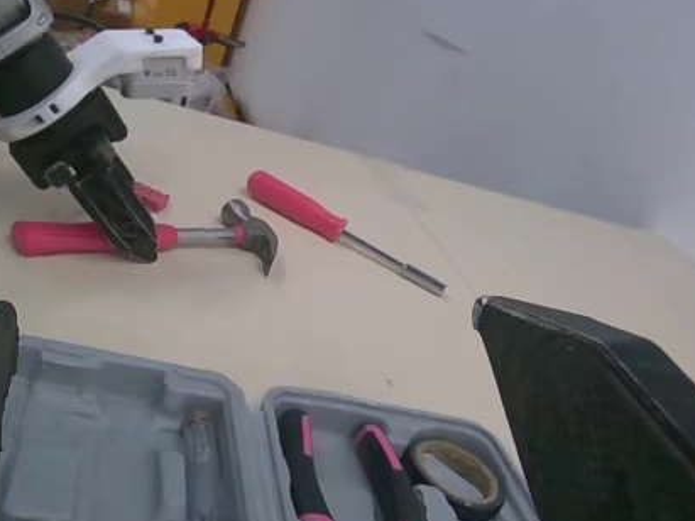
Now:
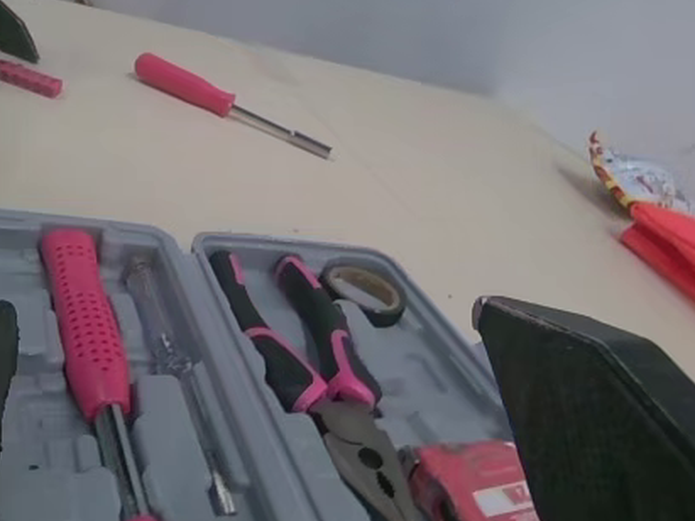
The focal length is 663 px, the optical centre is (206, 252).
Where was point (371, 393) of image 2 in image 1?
out of view
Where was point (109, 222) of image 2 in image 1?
[173, 366]
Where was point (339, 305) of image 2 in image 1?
[420, 492]
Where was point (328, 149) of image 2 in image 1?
[442, 286]
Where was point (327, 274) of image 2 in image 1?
[413, 449]
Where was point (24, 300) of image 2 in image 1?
[63, 453]
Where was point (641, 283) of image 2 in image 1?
out of view
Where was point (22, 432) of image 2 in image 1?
out of view
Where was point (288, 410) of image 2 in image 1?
out of view
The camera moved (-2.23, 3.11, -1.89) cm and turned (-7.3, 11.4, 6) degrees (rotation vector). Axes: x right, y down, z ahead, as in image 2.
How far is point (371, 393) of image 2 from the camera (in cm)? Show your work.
Same point in image 1: out of view, so can't triangulate
Estimated depth: about 25.8 cm
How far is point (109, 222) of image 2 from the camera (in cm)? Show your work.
Same point in image 1: (173, 366)
Lens distortion: small
Without the rotation = (173, 366) rotated by (7.3, -11.4, -6) degrees = (47, 292)
Disparity in y = 292 - 222 = 70 px
Pixels from centre = 292 - 252 = 40 px
Depth = (focal length * move down - pixels from centre * move ahead) / disparity = (663 * 3.11 - 40 * (-1.89)) / 70 = (2061.93 - (-75.6)) / 70 = 2137.53 / 70 = 30.5 cm
